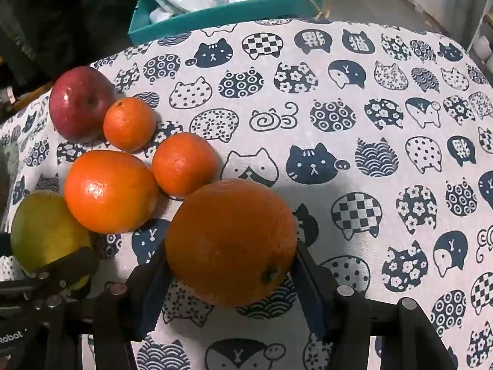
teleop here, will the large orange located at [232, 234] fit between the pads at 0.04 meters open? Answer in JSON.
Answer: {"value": false}
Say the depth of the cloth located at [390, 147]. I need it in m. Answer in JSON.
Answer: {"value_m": 0.156}
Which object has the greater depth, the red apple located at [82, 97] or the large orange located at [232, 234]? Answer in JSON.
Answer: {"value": "red apple"}
